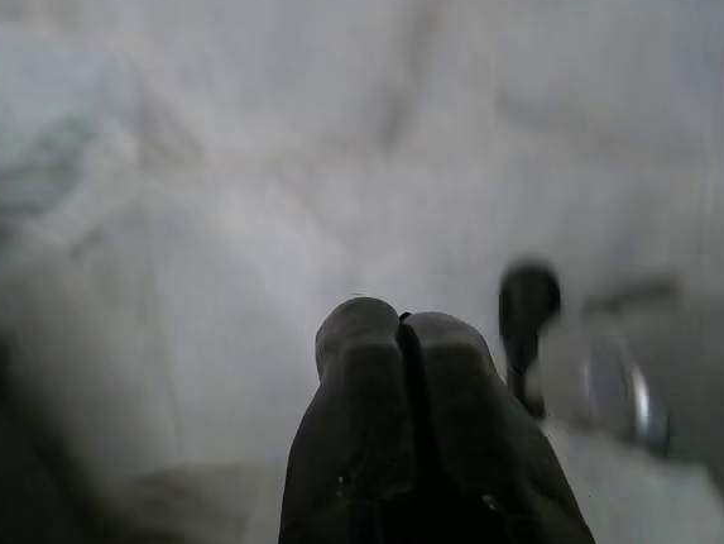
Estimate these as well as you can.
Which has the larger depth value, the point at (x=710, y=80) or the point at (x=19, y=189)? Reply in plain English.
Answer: The point at (x=19, y=189) is further away.
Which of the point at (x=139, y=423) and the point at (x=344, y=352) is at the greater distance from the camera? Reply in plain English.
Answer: The point at (x=139, y=423) lies farther out.
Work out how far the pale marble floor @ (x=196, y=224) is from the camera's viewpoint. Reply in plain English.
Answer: 66.7cm.
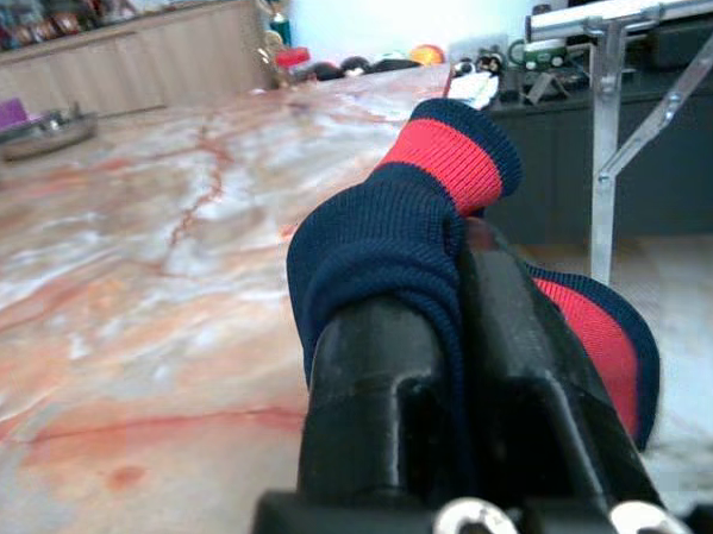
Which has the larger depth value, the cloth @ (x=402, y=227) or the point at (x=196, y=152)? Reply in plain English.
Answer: The point at (x=196, y=152) is further away.
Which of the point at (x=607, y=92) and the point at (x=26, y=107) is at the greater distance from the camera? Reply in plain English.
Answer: The point at (x=26, y=107) lies farther out.
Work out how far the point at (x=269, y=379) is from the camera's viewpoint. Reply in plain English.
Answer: 22.9cm.
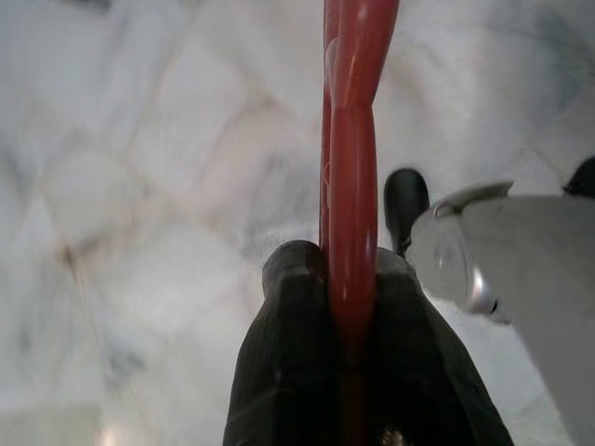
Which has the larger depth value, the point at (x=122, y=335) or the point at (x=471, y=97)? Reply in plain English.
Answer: The point at (x=122, y=335) is further away.
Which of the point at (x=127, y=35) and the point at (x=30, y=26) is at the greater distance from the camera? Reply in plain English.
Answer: The point at (x=30, y=26) lies farther out.
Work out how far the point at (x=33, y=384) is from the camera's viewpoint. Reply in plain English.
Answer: 85.0cm.
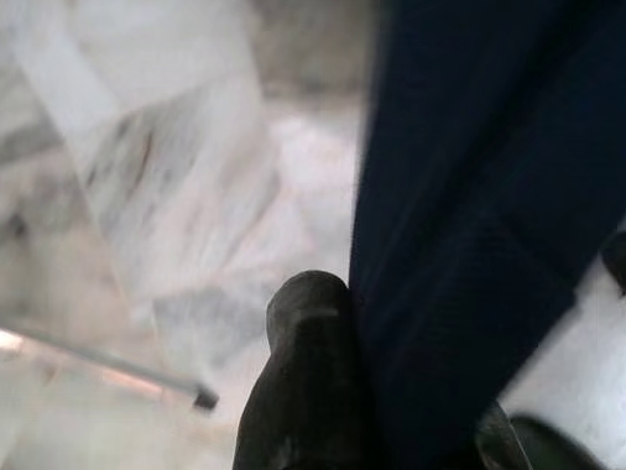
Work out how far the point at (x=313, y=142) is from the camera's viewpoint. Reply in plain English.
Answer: 78.8cm.
